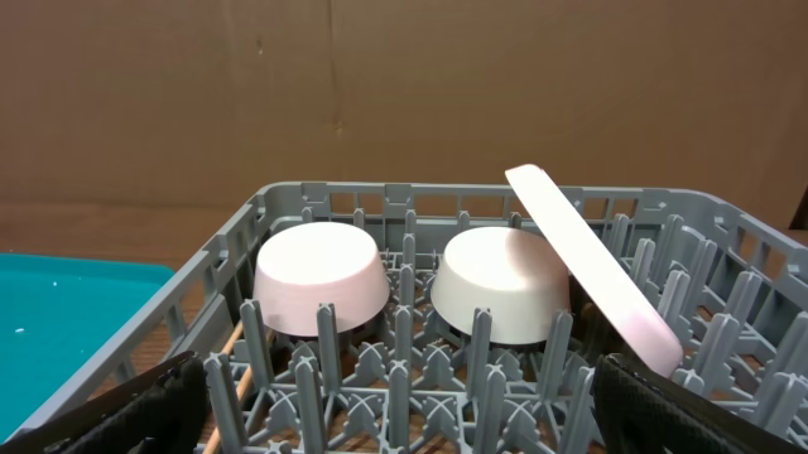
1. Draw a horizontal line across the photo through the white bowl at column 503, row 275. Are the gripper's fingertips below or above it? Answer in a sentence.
The gripper's fingertips appear below the white bowl at column 503, row 275 in the photo.
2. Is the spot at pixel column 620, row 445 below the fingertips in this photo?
Yes.
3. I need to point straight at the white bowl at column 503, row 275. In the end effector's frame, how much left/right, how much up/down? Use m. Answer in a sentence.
It's 0.076 metres right and 0.091 metres down in the gripper's frame.
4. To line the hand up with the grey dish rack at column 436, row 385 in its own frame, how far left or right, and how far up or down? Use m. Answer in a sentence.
It's 0.028 metres right and 0.182 metres down in the gripper's frame.
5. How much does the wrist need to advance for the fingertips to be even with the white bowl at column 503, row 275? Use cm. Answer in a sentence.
The axial distance from the jaws to the white bowl at column 503, row 275 is 19.3 centimetres.
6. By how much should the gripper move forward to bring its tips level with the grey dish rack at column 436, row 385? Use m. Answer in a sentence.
Ignoring sideways offset, the grey dish rack at column 436, row 385 is ahead of the fingertips along the gripper's pointing direction by 0.174 metres.
